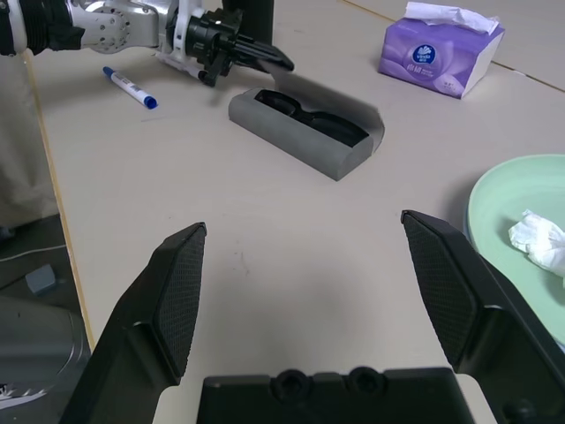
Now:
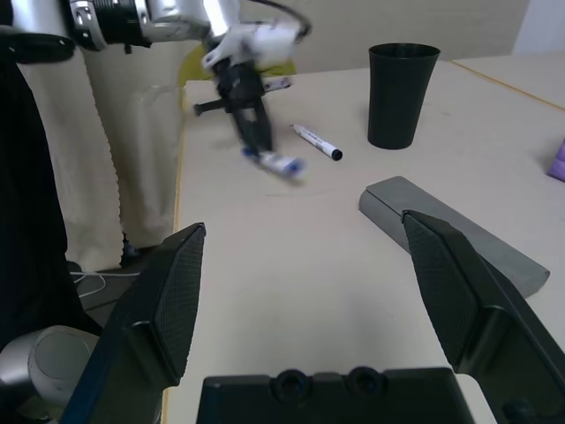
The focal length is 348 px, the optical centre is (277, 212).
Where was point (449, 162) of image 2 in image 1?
[304, 71]
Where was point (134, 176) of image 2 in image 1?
out of view
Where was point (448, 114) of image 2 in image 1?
[301, 31]
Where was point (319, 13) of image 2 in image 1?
out of view
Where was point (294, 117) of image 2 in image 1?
hidden
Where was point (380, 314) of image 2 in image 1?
[257, 196]
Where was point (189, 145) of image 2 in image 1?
[43, 86]
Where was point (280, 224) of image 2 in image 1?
[159, 144]
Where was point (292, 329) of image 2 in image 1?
[185, 223]
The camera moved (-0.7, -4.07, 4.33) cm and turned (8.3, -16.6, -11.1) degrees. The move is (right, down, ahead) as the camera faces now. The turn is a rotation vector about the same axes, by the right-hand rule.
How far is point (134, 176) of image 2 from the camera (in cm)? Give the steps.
Match in image 1: out of view, so can't triangulate
Depth ≈ 132.7 cm
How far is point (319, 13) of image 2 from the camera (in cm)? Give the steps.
Match in image 1: out of view, so can't triangulate
Depth ≈ 110.1 cm
